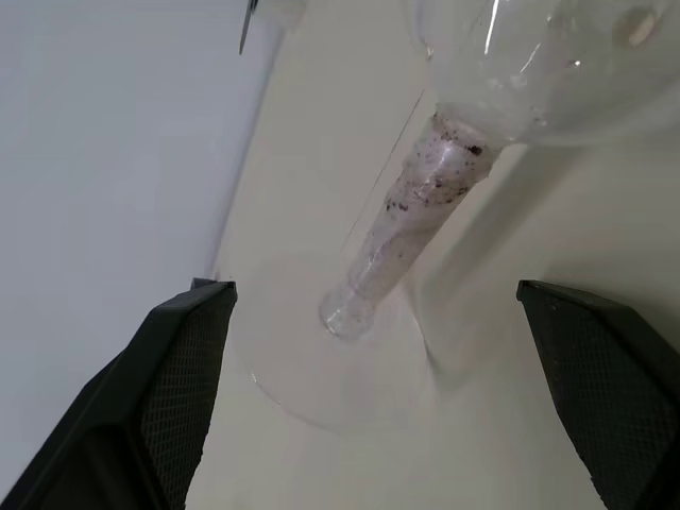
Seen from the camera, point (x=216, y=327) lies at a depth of 8.6 cm.
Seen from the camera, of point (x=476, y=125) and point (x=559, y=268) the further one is point (x=559, y=268).
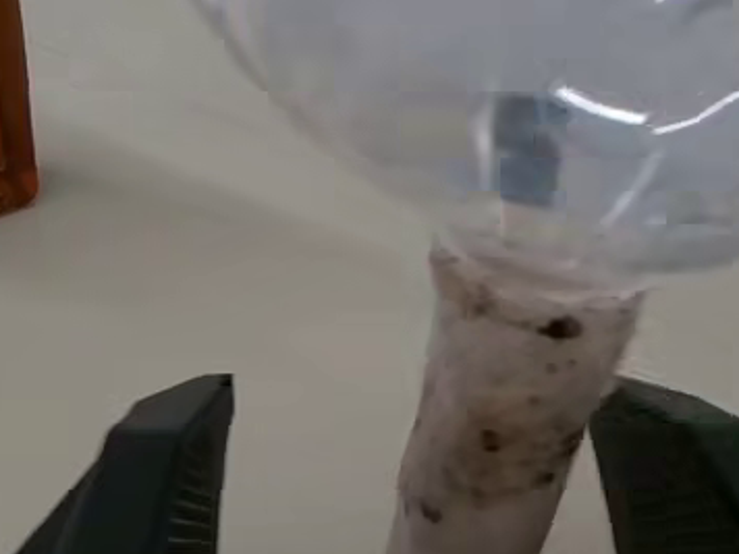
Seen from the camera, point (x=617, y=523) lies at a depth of 8.7 cm.
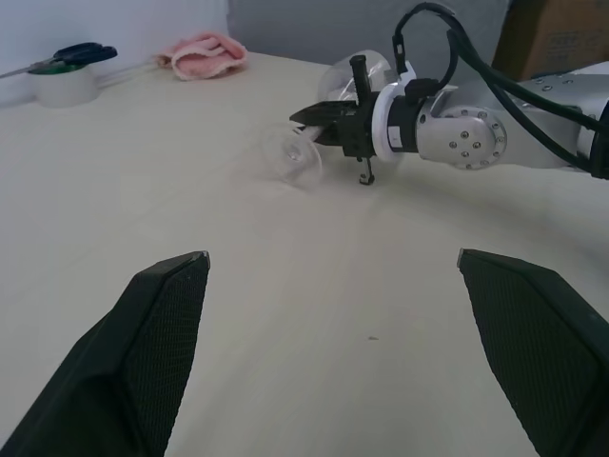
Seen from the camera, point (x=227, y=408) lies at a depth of 20.0 cm.
